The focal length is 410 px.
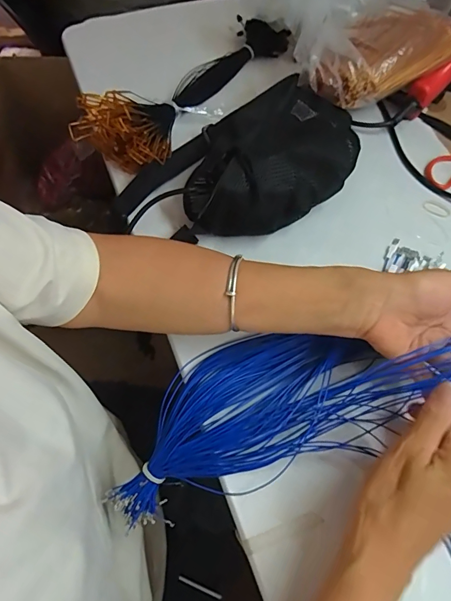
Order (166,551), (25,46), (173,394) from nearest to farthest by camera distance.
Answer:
1. (173,394)
2. (166,551)
3. (25,46)

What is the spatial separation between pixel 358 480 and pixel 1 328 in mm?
311

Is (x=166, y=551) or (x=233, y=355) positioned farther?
(x=166, y=551)

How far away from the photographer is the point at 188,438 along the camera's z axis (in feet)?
1.129

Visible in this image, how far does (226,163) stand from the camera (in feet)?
1.353

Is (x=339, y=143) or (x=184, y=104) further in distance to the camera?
(x=184, y=104)

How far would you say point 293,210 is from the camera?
43.7 centimetres

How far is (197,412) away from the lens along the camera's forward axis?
350mm

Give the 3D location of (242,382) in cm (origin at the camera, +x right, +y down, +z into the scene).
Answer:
(1.5, 7.4, 36.5)

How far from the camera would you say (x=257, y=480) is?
32.7 cm

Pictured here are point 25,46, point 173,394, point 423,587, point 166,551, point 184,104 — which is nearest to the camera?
point 423,587

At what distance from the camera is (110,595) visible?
1.097ft

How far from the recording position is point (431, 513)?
0.248 m

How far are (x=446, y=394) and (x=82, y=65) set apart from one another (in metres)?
0.667

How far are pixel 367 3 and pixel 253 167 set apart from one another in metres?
0.349

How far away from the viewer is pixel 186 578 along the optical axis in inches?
18.11

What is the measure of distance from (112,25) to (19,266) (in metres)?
0.564

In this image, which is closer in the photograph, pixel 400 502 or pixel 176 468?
pixel 400 502

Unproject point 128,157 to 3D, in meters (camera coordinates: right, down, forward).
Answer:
(-0.116, -0.171, 0.485)

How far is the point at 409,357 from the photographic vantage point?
1.106ft

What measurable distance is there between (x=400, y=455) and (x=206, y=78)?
1.781 ft

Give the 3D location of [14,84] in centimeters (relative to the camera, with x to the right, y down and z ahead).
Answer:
(-54.2, -55.5, 104.1)

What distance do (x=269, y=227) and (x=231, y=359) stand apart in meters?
0.165
